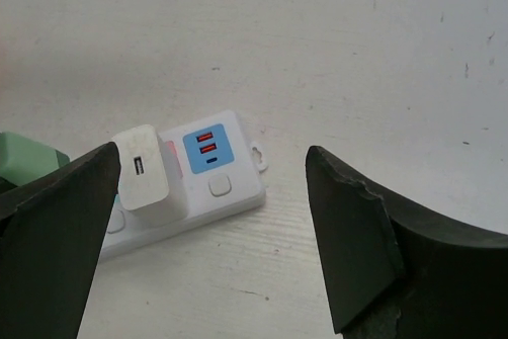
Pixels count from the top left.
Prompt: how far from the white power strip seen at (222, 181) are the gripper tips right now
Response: 152 mm.

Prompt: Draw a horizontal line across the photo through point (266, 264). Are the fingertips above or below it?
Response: Above.

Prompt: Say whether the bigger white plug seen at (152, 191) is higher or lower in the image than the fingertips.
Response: Lower.

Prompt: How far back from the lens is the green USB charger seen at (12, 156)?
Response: 200 mm.

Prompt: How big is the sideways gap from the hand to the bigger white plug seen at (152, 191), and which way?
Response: 41 mm left.

